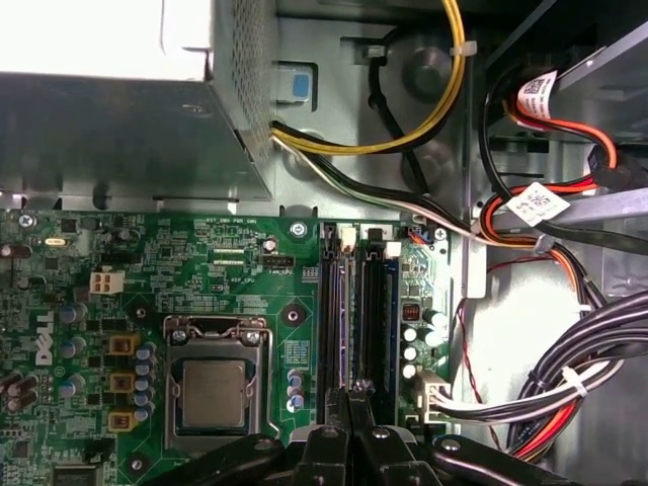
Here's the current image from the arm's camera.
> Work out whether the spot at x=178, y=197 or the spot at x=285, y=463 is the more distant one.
The spot at x=178, y=197
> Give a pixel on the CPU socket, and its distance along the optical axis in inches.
x=215, y=390, 7.6 in
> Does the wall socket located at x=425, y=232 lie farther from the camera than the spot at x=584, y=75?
No wall socket in view, so I can't say.
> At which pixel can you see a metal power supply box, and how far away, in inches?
x=101, y=101, 2.7 in
